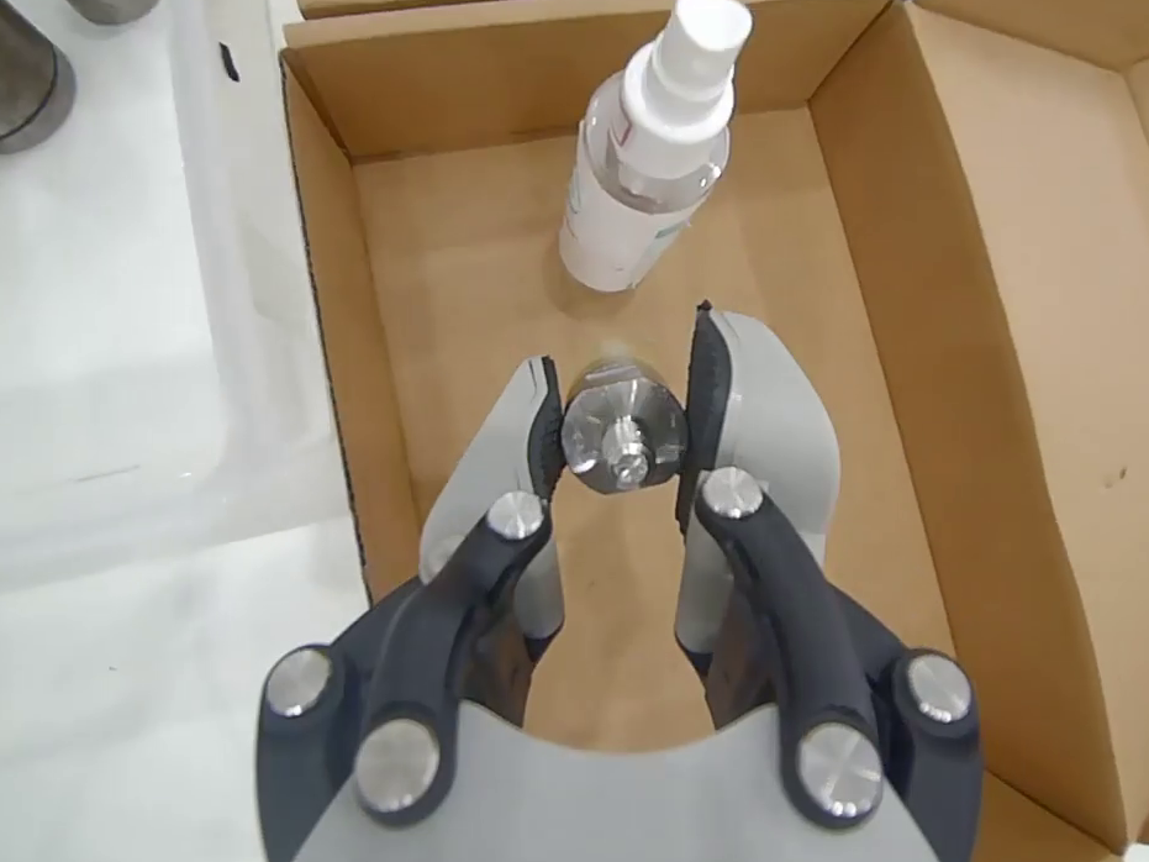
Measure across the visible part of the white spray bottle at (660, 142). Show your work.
True size ≈ 4.0 cm
Endpoints: (578, 127), (729, 156)
Size in pixels = √((729 - 578)² + (156 - 127)²) = 154 px
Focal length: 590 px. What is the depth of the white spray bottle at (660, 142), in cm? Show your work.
Distance from the camera = focal length · true size / size in pixels = 590 · 4.0 / 154 = 15.3 cm
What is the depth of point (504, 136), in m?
0.237
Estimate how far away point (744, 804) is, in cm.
5.5
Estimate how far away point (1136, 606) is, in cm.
21.0
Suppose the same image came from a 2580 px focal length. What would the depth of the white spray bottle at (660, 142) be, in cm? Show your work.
Distance from the camera = focal length · true size / size in pixels = 2580 · 4.0 / 154 = 67.0 cm
